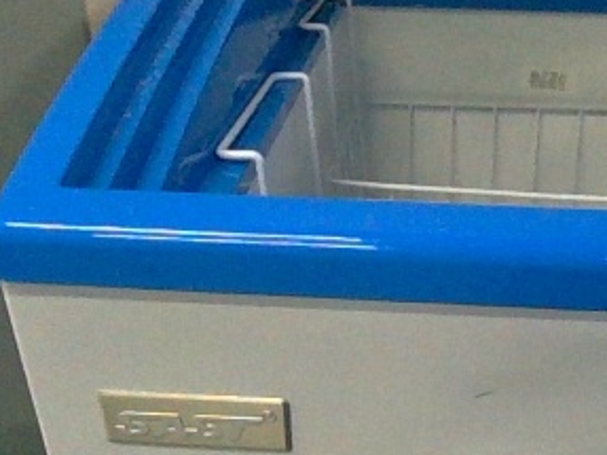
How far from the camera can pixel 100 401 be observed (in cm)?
31.2

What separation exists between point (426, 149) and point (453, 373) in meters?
0.528

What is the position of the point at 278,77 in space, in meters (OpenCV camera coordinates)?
(-0.013, -0.087, 0.510)

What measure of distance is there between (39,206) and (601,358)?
0.634 feet

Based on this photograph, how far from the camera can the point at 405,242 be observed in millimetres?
263

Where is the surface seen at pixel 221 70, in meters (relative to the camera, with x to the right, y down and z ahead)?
(-0.039, -0.075, 0.425)

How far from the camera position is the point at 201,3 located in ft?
1.423

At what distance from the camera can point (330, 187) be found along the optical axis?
58.9 cm

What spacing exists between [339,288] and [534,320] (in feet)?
0.210

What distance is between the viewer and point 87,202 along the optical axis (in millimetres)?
292

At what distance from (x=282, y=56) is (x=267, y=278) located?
0.299m

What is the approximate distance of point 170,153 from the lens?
1.152 feet

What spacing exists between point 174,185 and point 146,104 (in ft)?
0.120

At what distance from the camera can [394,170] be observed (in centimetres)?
80.2

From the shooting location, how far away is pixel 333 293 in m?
0.273

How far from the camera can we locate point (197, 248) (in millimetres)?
275

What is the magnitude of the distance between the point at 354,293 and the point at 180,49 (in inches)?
6.94

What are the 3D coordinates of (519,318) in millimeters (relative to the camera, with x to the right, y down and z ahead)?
(70, 29, 268)
